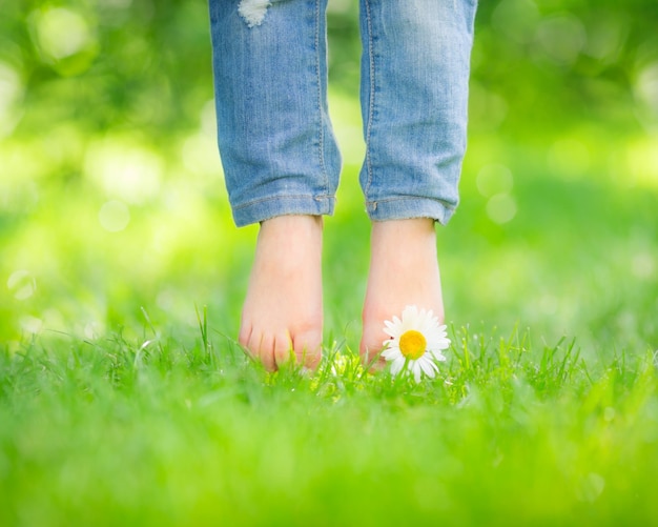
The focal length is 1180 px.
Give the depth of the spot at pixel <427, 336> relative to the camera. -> about 94.2 cm
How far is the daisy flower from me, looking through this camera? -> about 93.9 cm
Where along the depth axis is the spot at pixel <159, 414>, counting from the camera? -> about 83.1 cm
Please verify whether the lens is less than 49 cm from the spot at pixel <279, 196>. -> no
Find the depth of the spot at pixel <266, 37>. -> about 95.1 cm
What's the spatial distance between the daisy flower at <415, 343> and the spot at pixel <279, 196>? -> about 16.1 cm
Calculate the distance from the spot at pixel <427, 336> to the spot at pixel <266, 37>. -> about 27.3 cm
